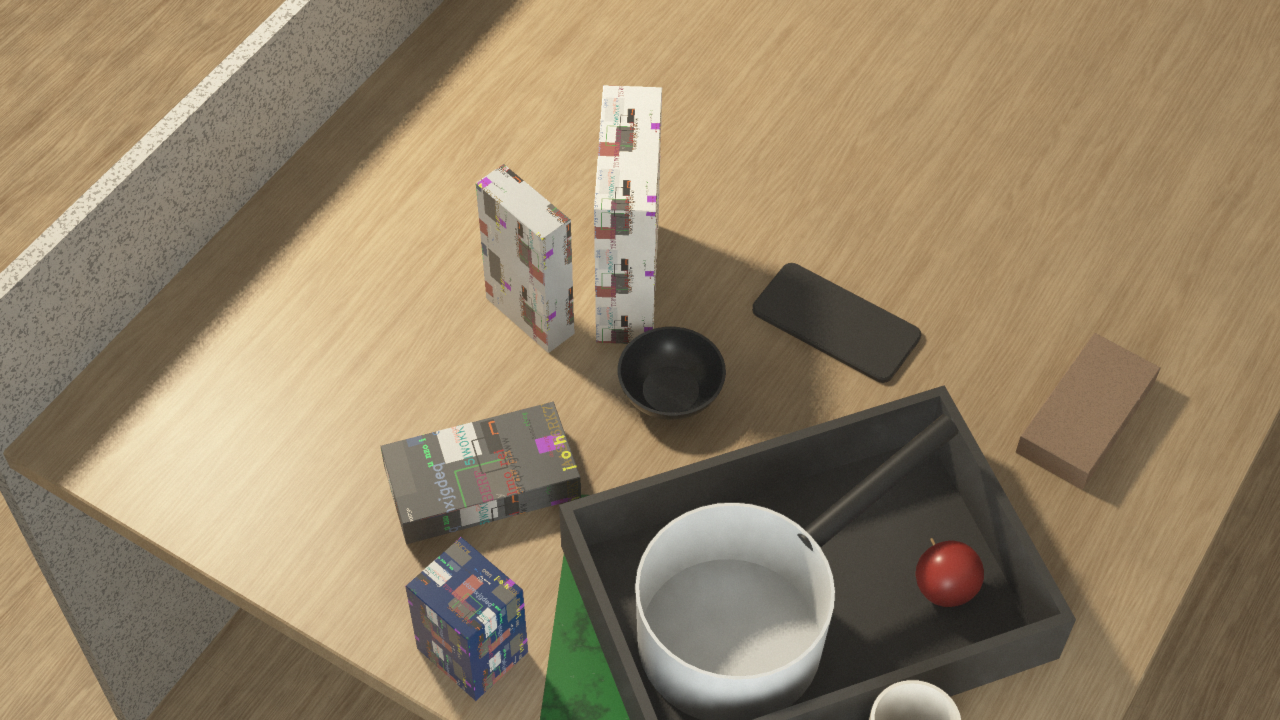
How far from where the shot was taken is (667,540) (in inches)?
65.17

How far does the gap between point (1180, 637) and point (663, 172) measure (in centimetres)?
94.3

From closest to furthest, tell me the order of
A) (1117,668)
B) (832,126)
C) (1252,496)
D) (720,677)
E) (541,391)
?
(720,677), (1117,668), (541,391), (832,126), (1252,496)

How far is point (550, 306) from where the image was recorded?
5.937 feet

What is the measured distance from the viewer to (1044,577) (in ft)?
5.385

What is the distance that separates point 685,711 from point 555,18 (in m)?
0.864

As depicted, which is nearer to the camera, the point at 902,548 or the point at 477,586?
the point at 477,586

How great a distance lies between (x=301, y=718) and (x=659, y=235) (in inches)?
31.58

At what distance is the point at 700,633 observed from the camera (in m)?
1.682

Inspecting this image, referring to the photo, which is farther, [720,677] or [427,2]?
[427,2]

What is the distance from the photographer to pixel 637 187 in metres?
1.721

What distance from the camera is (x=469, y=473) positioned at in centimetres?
174.0

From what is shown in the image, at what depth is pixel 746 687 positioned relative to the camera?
1.572 metres

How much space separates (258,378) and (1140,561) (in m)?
0.859

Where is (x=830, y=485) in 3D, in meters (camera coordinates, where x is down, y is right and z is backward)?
(0.118, 0.180, -1.778)

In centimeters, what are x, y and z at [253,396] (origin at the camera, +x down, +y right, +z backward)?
(3.6, -37.6, -183.4)

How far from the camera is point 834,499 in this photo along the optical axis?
1.769m
